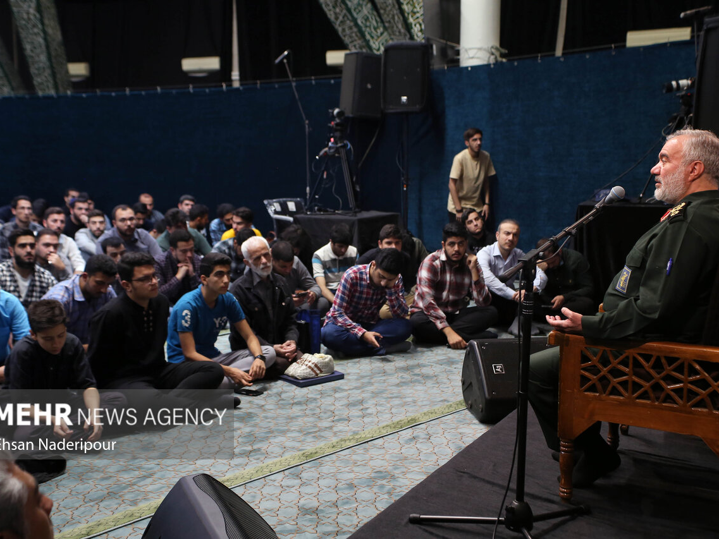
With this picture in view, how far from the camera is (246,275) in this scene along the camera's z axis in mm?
4414

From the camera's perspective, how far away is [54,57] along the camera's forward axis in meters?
9.97

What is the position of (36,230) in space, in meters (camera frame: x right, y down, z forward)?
(-3.14, -0.38, 6.71)

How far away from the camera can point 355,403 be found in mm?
3840

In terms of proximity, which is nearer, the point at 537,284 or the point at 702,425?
the point at 702,425

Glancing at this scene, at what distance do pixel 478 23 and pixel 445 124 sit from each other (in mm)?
1135

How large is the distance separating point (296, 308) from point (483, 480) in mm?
2345

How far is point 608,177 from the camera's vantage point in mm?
6440

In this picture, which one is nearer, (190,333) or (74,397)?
(74,397)

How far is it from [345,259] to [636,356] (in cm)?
370

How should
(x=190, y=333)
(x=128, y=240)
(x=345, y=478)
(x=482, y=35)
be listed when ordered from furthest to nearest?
1. (x=482, y=35)
2. (x=128, y=240)
3. (x=190, y=333)
4. (x=345, y=478)

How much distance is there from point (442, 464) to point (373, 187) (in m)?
5.47

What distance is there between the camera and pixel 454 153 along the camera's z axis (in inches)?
294

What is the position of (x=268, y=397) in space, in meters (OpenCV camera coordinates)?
(-0.52, 0.73, 3.95)

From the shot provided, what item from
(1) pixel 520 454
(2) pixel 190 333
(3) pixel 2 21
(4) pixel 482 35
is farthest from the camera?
(3) pixel 2 21

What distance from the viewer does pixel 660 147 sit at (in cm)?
609

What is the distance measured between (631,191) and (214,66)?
6976 mm

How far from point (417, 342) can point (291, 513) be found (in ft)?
9.17

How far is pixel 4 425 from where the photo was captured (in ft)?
10.3

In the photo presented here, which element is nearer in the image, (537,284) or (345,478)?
(345,478)

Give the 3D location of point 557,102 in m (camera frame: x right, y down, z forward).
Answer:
(1.90, -1.61, 6.68)

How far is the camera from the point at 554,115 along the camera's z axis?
6715 millimetres

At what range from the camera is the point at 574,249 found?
5827 mm
